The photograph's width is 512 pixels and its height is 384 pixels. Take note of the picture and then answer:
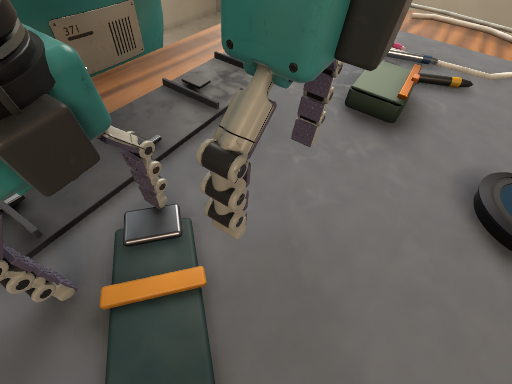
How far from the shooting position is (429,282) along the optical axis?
26.5 centimetres

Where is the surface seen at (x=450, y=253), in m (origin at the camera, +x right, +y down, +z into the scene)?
(0.211, 0.067, 0.289)

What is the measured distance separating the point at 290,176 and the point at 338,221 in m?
0.083

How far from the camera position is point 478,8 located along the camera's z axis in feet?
6.082

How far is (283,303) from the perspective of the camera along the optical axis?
0.240 metres

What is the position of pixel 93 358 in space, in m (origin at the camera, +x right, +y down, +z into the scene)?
(-0.123, 0.126, 0.202)

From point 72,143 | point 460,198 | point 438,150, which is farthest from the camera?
point 438,150

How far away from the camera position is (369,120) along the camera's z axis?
44.1 centimetres

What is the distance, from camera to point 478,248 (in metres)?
0.296

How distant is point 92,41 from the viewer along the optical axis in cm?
50.7

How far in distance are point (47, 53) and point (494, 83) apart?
0.778 metres

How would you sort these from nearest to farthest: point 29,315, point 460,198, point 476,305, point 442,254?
point 29,315
point 476,305
point 442,254
point 460,198

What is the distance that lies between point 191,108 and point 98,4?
300 mm

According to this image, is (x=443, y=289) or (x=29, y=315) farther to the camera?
(x=443, y=289)

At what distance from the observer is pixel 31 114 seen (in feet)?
0.360

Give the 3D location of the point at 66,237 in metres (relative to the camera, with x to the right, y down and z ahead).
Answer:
(-0.187, 0.045, 0.263)

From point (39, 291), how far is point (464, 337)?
1.136ft

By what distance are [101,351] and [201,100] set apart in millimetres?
339

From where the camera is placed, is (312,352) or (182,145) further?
(182,145)

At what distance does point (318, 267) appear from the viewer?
0.870 feet

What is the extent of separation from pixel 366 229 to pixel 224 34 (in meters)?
0.252

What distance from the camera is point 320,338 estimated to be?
224mm

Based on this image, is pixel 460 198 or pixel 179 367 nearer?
pixel 179 367
